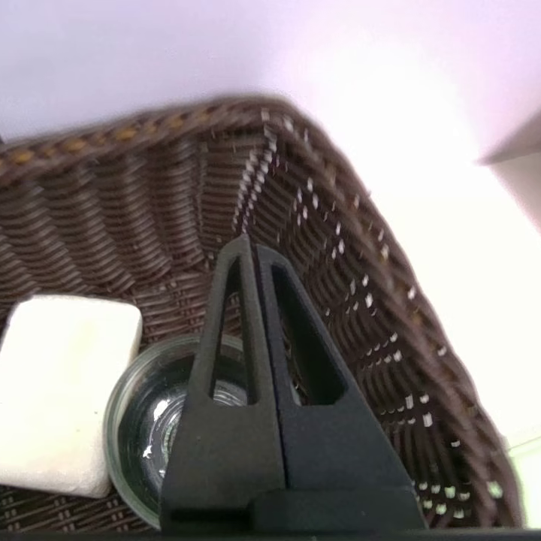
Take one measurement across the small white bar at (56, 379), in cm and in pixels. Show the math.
True size ≈ 8.4 cm
Opposite edges: (35, 489), (73, 296)
Size in the image = √((73 − 35)² + (489 − 296)²) = 197 px
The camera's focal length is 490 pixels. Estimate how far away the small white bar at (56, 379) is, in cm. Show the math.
Distance from the camera = focal length × true size / size in the image = 490 × 8.4 / 197 = 20.9 cm
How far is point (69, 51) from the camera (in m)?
0.166
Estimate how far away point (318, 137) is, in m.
0.197
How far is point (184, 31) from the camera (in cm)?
17.4
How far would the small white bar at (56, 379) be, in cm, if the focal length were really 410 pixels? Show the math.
Distance from the camera = focal length × true size / size in the image = 410 × 8.4 / 197 = 17.5 cm
